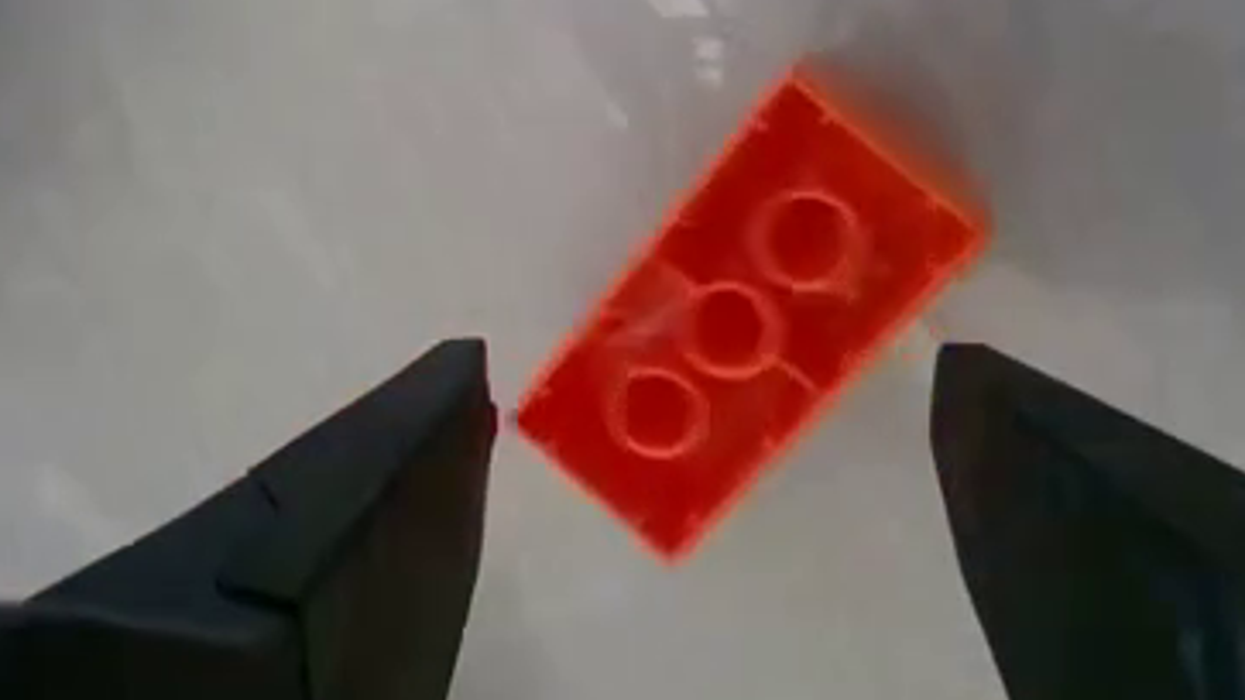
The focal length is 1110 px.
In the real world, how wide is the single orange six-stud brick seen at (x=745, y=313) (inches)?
1.2
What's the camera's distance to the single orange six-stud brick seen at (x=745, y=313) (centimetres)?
14.0
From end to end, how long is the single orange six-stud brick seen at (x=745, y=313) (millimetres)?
60
